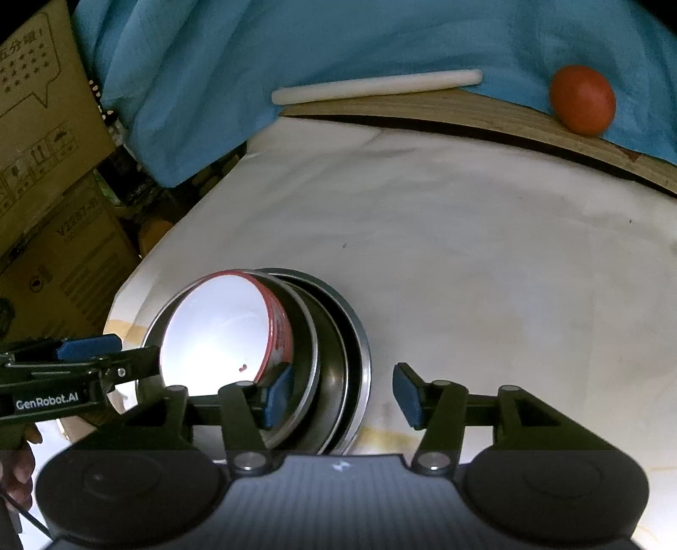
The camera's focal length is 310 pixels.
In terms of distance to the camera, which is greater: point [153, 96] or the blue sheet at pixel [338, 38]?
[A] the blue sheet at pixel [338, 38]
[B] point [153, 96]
[A]

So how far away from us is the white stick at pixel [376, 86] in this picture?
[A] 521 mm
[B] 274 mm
[B]

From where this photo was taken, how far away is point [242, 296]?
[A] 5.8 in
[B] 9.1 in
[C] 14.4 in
[A]

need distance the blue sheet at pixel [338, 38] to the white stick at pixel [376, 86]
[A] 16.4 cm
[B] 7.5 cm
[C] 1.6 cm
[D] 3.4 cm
[B]

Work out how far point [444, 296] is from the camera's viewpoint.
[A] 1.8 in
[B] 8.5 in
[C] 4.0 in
[B]

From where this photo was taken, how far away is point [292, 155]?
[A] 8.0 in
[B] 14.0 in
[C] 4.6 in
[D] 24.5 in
[B]

